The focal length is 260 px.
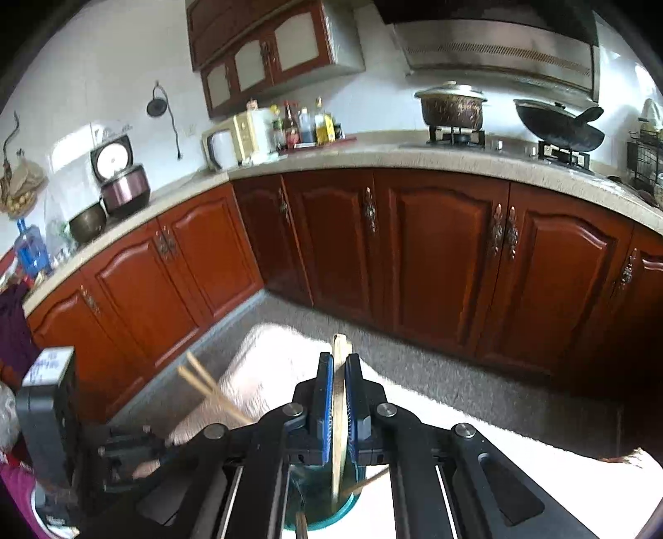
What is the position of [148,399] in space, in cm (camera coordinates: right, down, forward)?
(-97.0, 55.5, 97.3)

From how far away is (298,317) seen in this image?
4.420 ft

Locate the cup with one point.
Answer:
(348, 508)

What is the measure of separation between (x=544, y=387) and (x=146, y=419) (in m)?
1.802

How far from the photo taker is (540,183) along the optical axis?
41.4 centimetres

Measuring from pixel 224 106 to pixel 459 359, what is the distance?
75.88 inches

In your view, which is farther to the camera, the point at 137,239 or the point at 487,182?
the point at 137,239

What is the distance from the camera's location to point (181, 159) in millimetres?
1275

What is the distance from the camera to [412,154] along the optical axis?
1.915 ft

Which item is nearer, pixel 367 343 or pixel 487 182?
pixel 487 182

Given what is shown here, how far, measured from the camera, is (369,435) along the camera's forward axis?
2.94 inches

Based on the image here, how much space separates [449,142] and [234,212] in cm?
103.8

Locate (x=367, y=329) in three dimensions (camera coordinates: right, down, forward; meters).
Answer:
(0.152, 0.176, 1.201)

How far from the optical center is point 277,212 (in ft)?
3.437

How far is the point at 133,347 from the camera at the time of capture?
903mm

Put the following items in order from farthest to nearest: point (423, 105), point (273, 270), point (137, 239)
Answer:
point (273, 270) > point (137, 239) > point (423, 105)

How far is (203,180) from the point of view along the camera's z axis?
3.345 feet

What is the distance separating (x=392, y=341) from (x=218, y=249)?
0.958 metres

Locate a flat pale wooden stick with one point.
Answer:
[340, 398]
